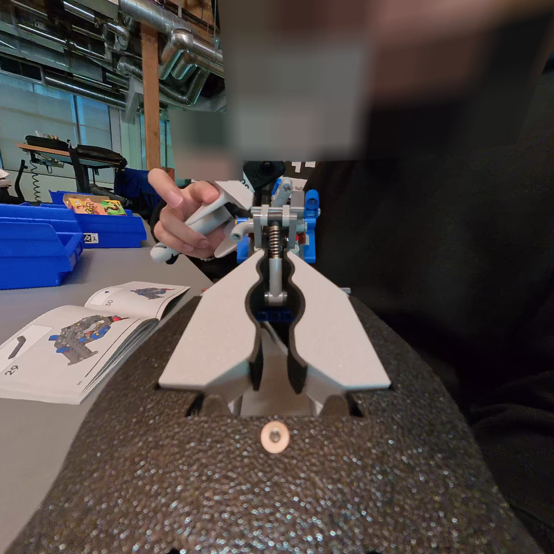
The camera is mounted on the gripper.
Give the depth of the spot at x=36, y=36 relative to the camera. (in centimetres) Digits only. 352.9
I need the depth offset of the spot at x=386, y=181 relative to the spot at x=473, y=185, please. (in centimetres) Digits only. 6.3
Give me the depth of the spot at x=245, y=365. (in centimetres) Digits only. 6.9
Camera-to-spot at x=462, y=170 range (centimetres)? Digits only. 23.5
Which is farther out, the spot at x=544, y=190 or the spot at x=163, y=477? spot at x=544, y=190
